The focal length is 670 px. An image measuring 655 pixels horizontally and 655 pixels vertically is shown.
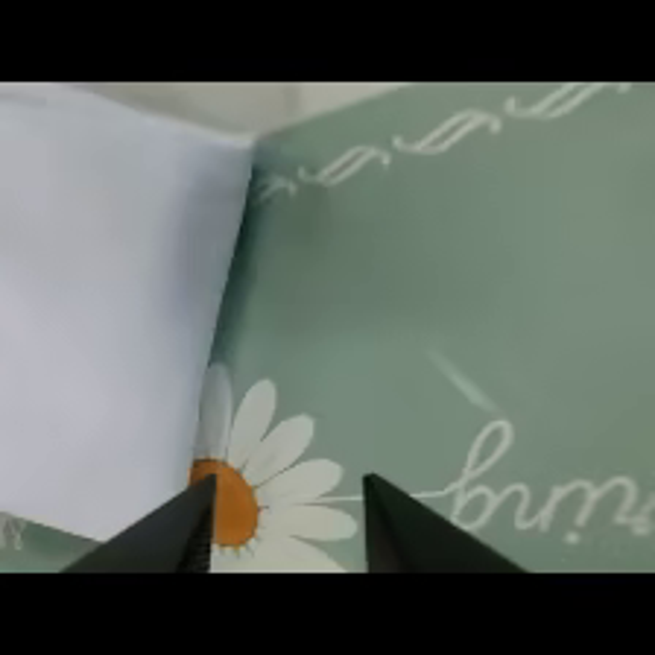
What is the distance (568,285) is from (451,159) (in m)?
0.053

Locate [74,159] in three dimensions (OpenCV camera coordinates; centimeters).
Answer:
(-7.9, -7.7, 25.4)

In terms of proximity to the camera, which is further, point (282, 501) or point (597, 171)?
point (282, 501)

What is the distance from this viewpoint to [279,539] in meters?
0.275

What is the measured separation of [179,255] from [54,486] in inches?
4.62

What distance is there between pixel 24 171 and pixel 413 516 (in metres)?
0.199

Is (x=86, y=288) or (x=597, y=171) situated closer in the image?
(x=597, y=171)

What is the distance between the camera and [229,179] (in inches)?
9.62

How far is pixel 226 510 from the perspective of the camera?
0.284m

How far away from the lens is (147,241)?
25.2 centimetres

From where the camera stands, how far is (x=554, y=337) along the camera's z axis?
204mm

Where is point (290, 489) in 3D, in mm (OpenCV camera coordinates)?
(3, 50, 266)

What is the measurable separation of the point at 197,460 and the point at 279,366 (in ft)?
0.202

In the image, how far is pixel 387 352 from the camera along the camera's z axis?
233 millimetres

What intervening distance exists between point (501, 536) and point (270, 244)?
13.0 cm

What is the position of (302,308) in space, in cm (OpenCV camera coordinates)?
(0.7, -2.1, 24.8)

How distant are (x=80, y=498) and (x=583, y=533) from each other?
0.197 m

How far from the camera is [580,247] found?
7.77 inches

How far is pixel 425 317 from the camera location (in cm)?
22.4

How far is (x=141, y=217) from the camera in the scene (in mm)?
250
